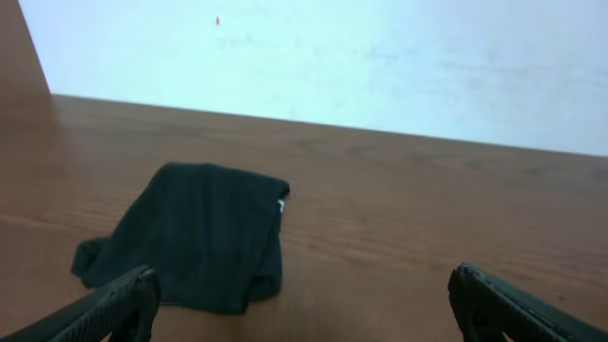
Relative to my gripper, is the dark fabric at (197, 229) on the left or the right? Left, no doubt.
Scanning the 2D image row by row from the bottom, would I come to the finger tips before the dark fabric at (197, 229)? Yes.
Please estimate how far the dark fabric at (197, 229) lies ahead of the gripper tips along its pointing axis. Roughly 171 mm ahead of the tips.
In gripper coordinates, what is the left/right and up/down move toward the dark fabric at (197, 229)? It's 104 mm left and 108 mm down in the gripper's frame.
